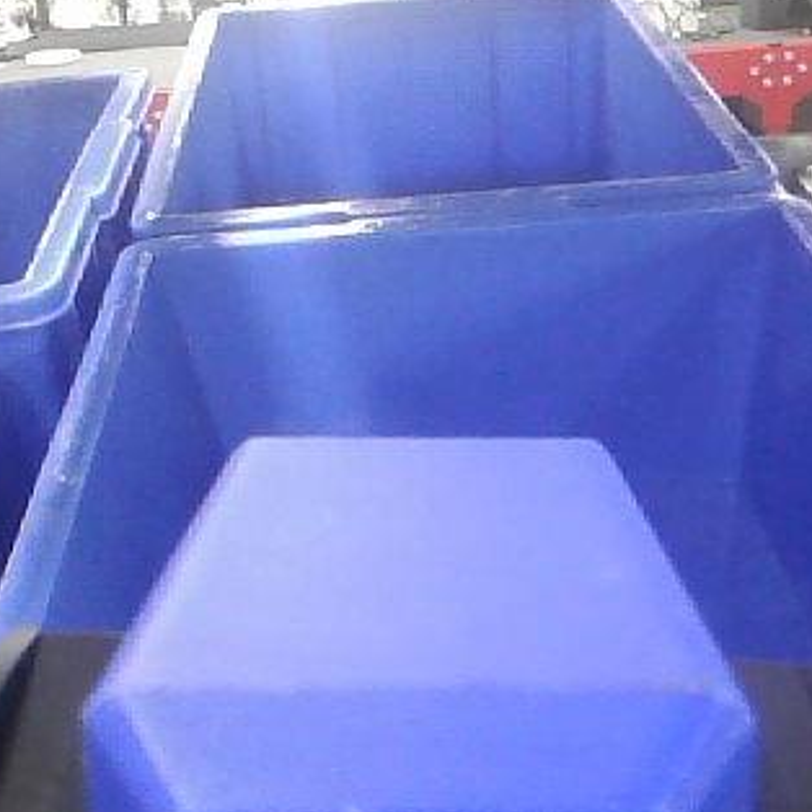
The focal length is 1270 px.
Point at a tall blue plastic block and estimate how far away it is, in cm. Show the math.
Location: (422, 727)
Opposite edges: (91, 790), (751, 790)
Apparent size = 751 - 91 = 660 px
Physical size ≈ 4.0 cm
Distance = focal length × physical size / apparent size = 1270 × 4.0 / 660 = 7.7 cm
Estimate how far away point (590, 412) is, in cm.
68.7
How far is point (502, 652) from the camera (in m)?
0.084
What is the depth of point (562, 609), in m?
0.090
